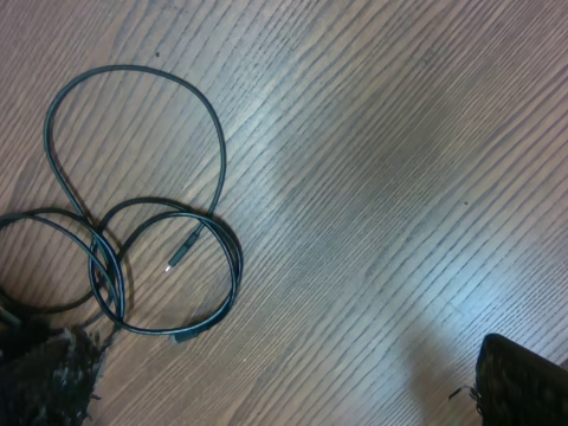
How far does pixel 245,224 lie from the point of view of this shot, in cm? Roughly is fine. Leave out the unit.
33
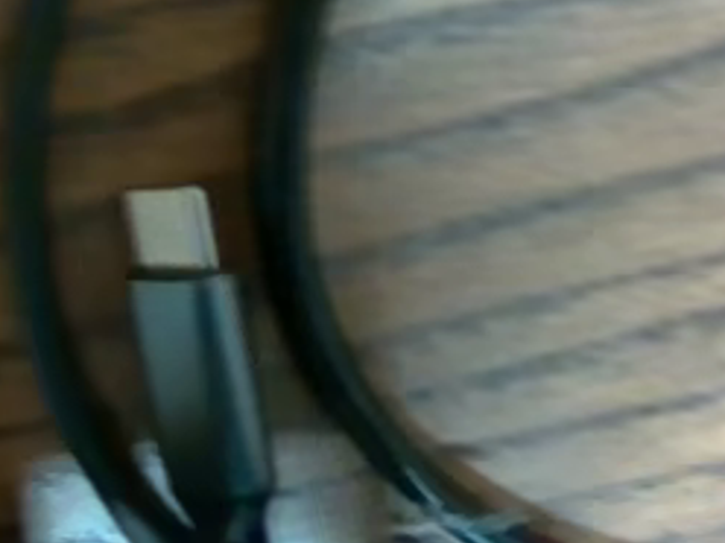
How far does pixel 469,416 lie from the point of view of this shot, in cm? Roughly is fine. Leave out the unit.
10
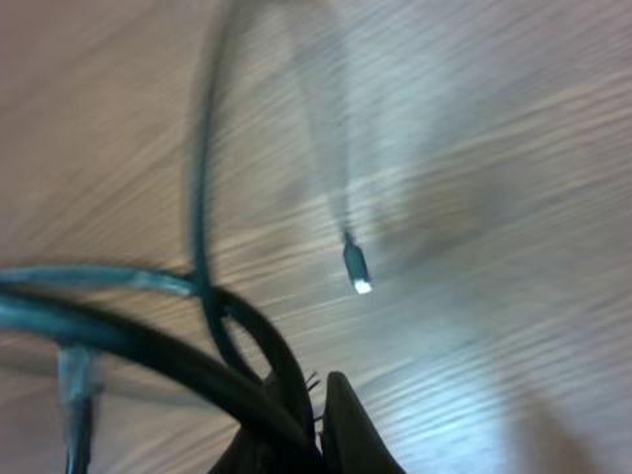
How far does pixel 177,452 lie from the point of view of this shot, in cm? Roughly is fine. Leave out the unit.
45
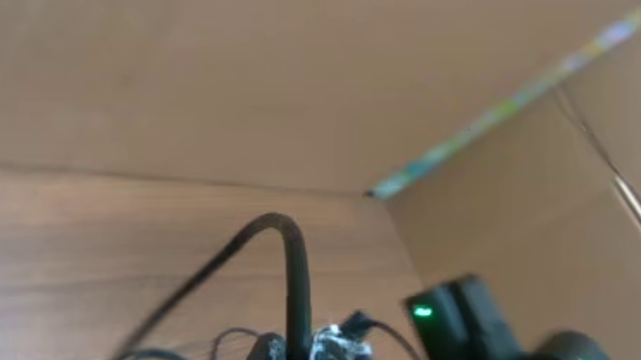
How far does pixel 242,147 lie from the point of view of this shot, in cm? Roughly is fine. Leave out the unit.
87
